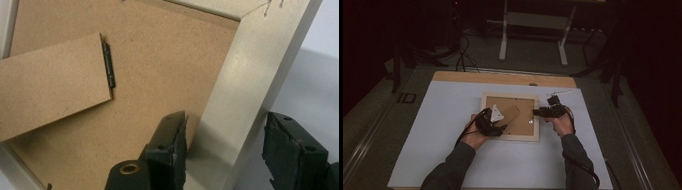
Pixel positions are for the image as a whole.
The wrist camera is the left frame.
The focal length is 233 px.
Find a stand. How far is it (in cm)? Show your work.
Pixel: (41, 94)
Edges: (31, 51), (51, 122)
Span in pixels = √((51 − 31)² + (122 − 51)²) = 74 px
True span ≈ 4.5 cm
Distance from the camera = focal length × true span / span in pixels = 233 × 4.5 / 74 = 14.2 cm
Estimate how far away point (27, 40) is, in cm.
18.4
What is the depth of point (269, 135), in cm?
9.2
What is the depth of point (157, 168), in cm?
7.0
